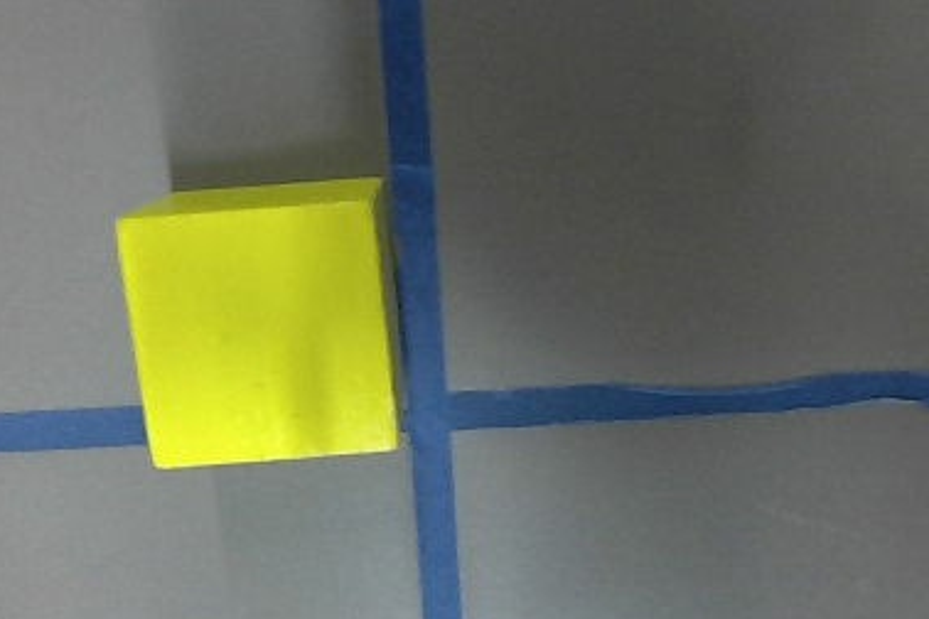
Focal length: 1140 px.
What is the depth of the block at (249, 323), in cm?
22.3
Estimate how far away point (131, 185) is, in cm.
26.6
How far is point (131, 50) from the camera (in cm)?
25.9
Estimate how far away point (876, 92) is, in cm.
27.0
